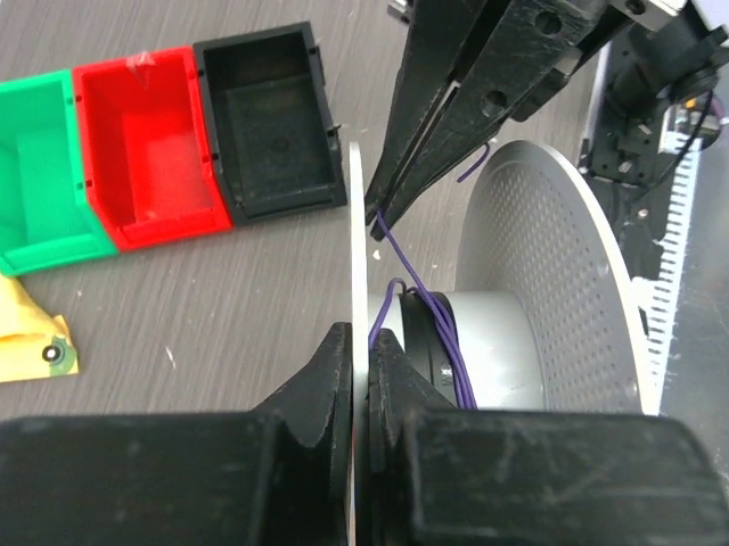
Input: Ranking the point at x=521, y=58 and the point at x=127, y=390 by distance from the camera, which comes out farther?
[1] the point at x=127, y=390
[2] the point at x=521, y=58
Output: 1
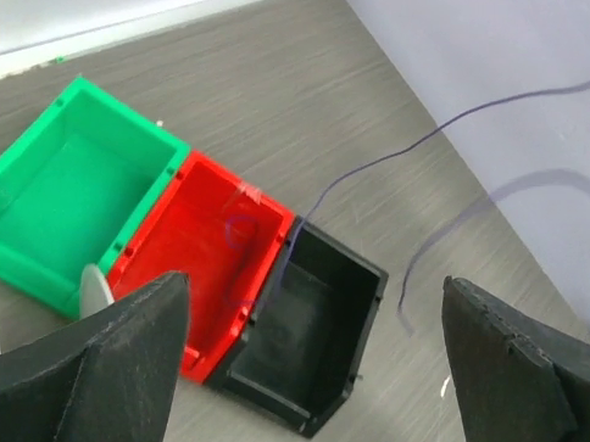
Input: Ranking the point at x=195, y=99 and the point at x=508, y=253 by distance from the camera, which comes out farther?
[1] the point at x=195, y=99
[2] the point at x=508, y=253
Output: 2
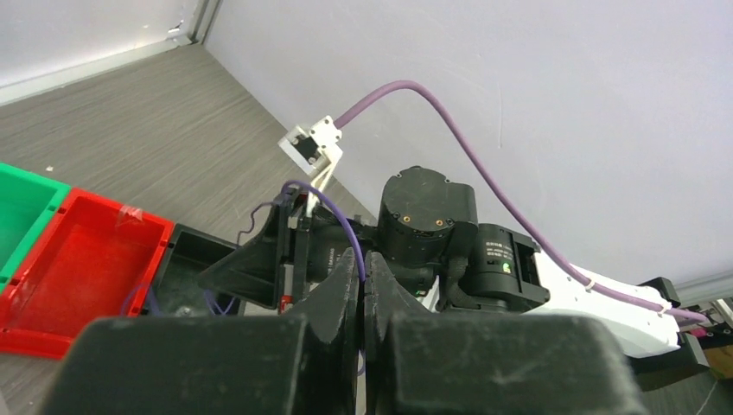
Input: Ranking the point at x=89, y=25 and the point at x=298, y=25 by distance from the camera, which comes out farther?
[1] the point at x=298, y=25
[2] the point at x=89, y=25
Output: 1
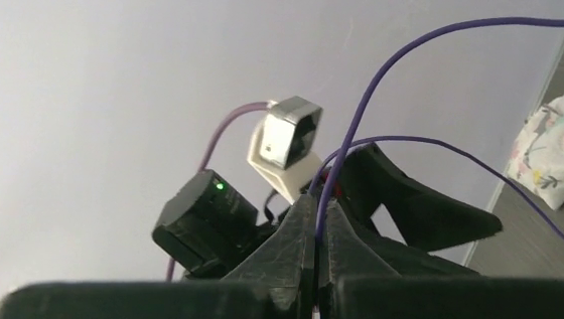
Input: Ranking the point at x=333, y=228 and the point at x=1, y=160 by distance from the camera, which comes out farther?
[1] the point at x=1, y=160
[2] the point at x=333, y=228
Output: 1
